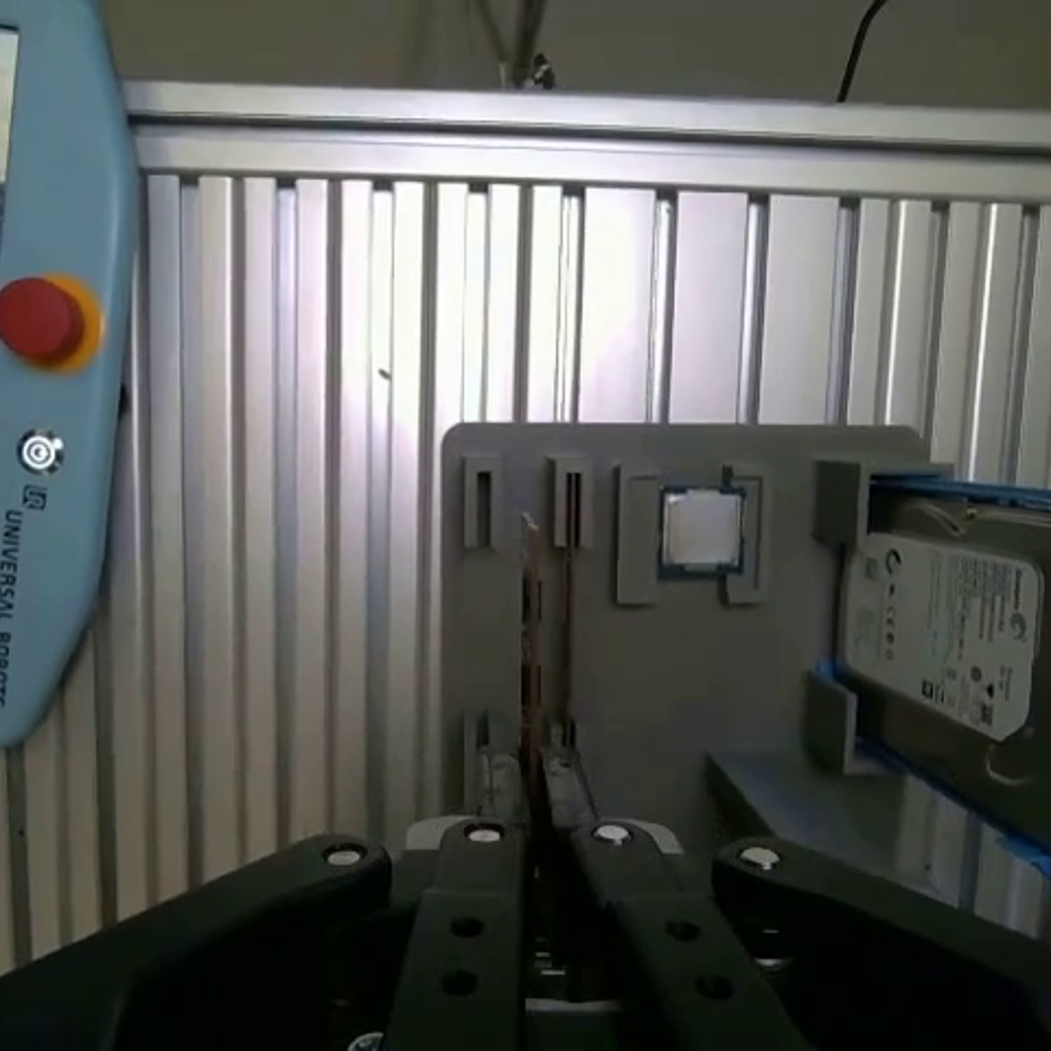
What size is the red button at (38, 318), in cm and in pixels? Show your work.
True size: about 2.8 cm
Endpoints: (10, 347), (66, 291)
Size in the image = sqrt((66 - 10)^2 + (347 - 291)^2) = 79 px
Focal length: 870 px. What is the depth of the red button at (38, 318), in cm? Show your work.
Depth = focal length * true size / size in the image = 870 * 2.8 / 79 = 30.8 cm
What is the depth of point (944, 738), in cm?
30.1
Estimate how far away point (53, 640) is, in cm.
34.1
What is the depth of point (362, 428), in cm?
36.8
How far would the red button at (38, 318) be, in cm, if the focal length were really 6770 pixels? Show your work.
Depth = focal length * true size / size in the image = 6770 * 2.8 / 79 = 239.9 cm
